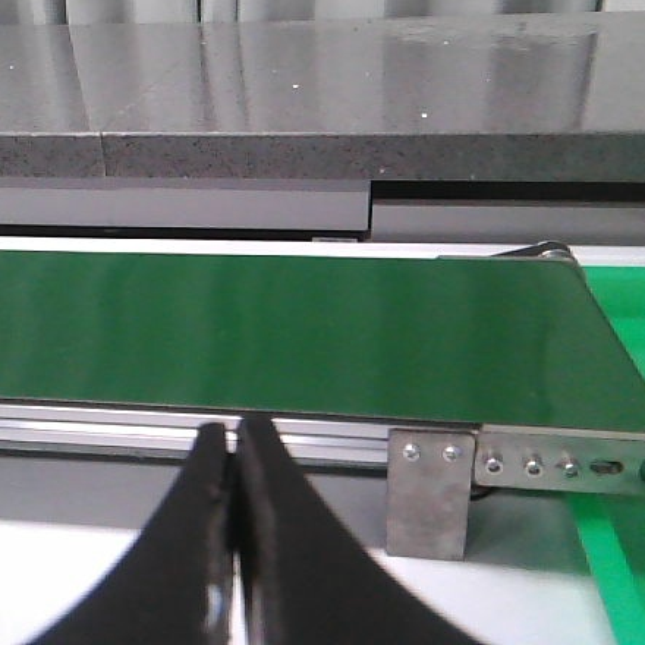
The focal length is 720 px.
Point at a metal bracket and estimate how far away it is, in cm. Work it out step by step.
Location: (431, 490)
Opposite edges: (387, 492), (469, 496)
Size in pixels = sqrt((469 - 387)^2 + (496 - 492)^2) = 82 px
Actual size: about 3.3 cm
Depth = focal length * actual size / size in pixels = 720 * 3.3 / 82 = 29.0 cm
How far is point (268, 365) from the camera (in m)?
0.332
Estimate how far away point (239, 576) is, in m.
0.096
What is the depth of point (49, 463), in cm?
38.4
